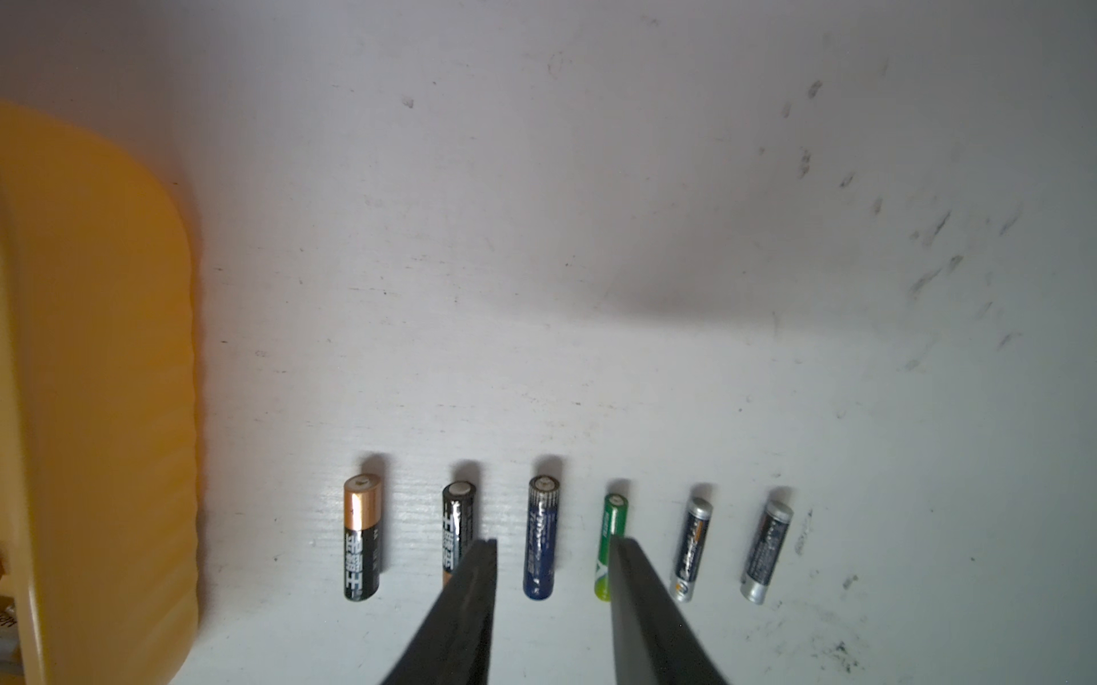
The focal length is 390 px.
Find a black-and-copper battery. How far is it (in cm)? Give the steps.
Pixel: (363, 486)
Edges: (363, 474), (363, 599)
Size in pixels = 599 - 474 = 125 px
True size ~ 5.0 cm
Depth = focal length * true size / size in pixels = 390 * 5.0 / 125 = 15.6 cm
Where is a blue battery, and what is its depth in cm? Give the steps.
Pixel: (543, 486)
Edges: (537, 599), (545, 475)
Size in pixels = sqrt((545 - 537)**2 + (599 - 475)**2) = 124 px
True size ~ 5.0 cm
Depth = focal length * true size / size in pixels = 390 * 5.0 / 124 = 15.7 cm
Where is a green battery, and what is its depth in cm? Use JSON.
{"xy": [615, 512], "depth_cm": 16.0}
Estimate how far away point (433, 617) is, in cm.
7.1
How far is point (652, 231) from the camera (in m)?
0.150
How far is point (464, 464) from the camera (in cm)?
16.5
